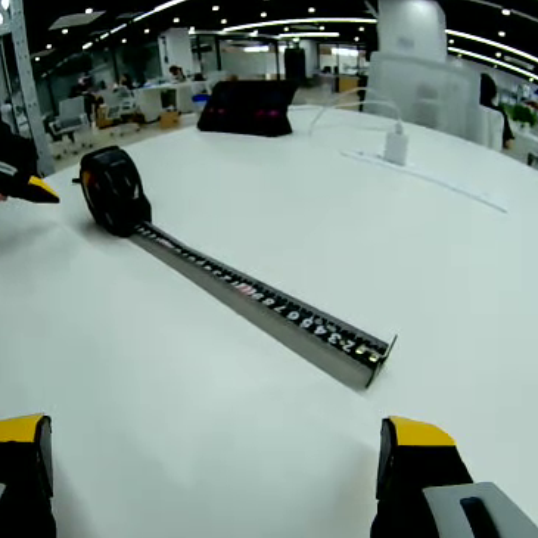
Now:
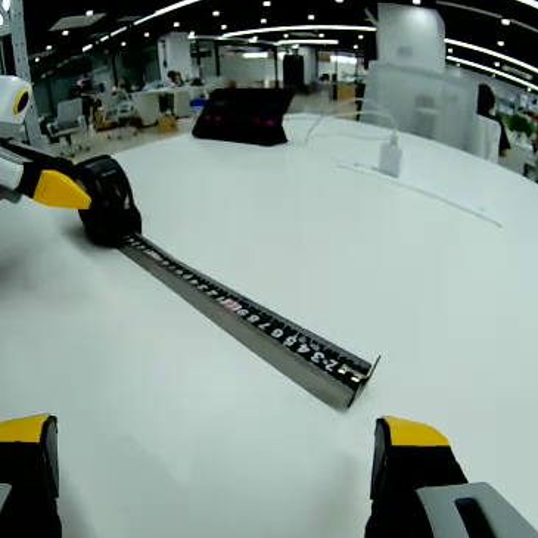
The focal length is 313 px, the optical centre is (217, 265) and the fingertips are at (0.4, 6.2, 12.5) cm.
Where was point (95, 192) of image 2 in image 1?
[104, 181]
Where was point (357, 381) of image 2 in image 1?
[375, 360]
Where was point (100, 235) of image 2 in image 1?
[110, 224]
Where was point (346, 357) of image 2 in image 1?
[362, 337]
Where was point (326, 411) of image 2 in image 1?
[343, 393]
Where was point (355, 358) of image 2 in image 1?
[372, 339]
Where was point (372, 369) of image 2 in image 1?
[389, 348]
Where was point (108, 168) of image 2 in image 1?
[117, 158]
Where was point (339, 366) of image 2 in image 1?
[357, 346]
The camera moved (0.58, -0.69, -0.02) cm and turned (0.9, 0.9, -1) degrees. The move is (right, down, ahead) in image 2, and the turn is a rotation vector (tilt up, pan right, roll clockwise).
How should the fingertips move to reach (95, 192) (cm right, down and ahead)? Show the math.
In image 1: (104, 181)
Lens distortion: small
With the camera's turn undone = (104, 181) rotated by (-0.9, -0.9, 1) degrees = (100, 184)
Shift in y = 184 - 192 = -8 px, too small to triangulate
Estimated depth ~ 28.8 cm
Right of the camera ~ -12.1 cm
Down from the camera ~ -7.2 cm
Offset = (right, down, depth) - fingertips = (-12.1, -7.2, 28.8) - (0.4, 6.2, 12.5) = (-12.5, -13.4, 16.3) cm
Between the fingers? no
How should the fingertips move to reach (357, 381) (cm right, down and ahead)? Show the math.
In image 1: (375, 360)
Lens distortion: large, but it has little effect on this depth
With the camera's turn undone = (375, 360) rotated by (-0.9, -0.9, 1) degrees = (368, 367)
Shift in y = 367 - 381 = -14 px
Pixels from centre = 367 - 265 = 102 px
Depth = (focal length * move down - pixels from centre * move ahead) / shift = (313 * (-0.69) - 102 * (-0.02)) / (-14) = (-215.97 - (-2.04)) / (-14) = -213.93 / (-14) = 15.3 cm
Right of the camera ~ 7.8 cm
Down from the camera ~ 6.4 cm
Offset = (right, down, depth) - fingertips = (7.8, 6.4, 15.3) - (0.4, 6.2, 12.5) = (7.4, 0.2, 2.8) cm
Between the fingers? no
